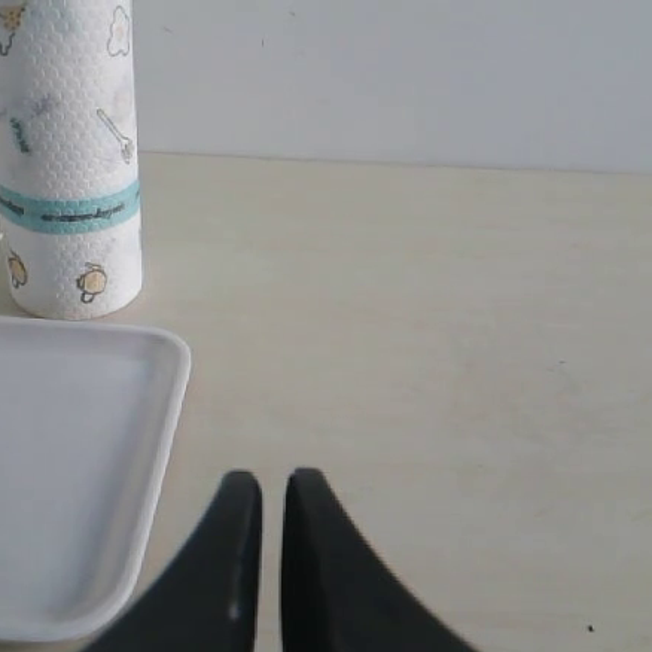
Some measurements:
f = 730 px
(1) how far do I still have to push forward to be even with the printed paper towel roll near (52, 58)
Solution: 11.3 inches
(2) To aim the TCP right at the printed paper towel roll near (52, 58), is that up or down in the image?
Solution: Up
